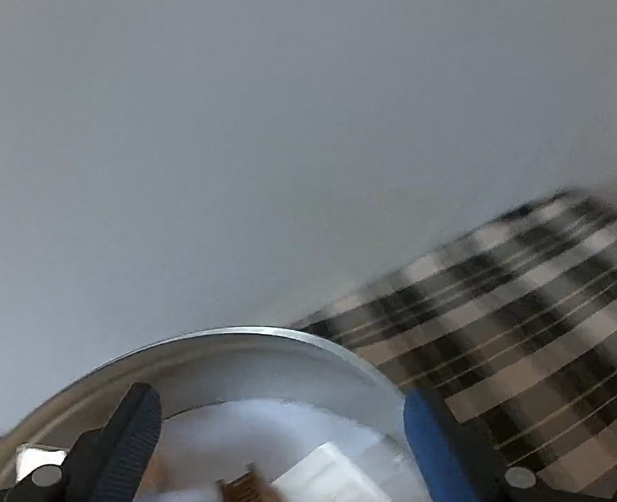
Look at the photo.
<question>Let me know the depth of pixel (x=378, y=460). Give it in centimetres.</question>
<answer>19.5</answer>
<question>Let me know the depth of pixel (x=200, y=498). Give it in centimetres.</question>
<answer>20.9</answer>
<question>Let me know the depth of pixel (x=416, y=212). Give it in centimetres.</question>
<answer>34.6</answer>
